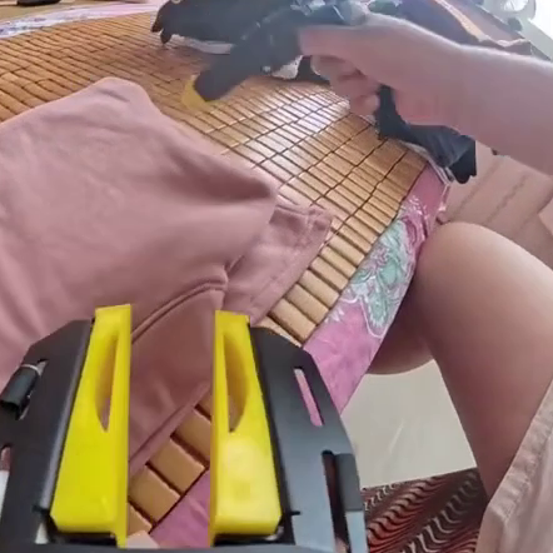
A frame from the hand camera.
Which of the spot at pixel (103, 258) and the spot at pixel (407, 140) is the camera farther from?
The spot at pixel (407, 140).

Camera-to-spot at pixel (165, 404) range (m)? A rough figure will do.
Roughly 0.23 m.

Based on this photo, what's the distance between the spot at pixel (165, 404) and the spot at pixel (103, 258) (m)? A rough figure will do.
Roughly 0.13 m.

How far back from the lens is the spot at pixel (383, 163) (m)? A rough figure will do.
Roughly 0.63 m.

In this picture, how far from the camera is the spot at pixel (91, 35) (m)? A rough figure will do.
Roughly 0.68 m.

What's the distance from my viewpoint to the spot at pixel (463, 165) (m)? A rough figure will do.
Roughly 0.69 m.

